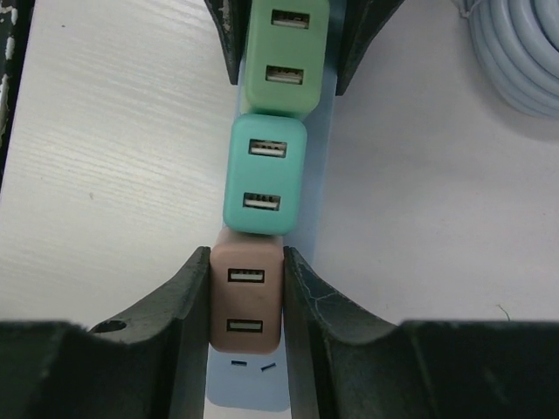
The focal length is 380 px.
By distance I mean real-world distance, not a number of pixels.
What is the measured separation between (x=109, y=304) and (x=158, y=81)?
0.134m

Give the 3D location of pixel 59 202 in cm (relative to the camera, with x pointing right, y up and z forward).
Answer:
(-12.7, 0.4, 20.8)

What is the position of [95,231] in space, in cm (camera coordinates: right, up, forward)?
(-10.8, -1.3, 21.2)

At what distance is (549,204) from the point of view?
225 mm

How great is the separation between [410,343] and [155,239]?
7.85 inches

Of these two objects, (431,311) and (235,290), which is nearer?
(235,290)

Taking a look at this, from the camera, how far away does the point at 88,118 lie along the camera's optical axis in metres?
0.201

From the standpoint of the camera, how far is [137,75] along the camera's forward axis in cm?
19.9

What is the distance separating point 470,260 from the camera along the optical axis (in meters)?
0.228

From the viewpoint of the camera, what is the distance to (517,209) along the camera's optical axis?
0.224m

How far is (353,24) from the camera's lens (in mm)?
145

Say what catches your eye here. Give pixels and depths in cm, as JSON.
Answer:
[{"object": "power strip", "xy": [265, 175], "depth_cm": 12.7}]

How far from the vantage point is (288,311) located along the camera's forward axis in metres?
0.097

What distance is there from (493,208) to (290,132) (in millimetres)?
154

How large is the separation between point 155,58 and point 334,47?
0.323 ft

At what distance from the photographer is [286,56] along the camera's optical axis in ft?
0.407

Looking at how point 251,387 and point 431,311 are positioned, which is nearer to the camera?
point 251,387

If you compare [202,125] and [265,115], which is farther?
[202,125]
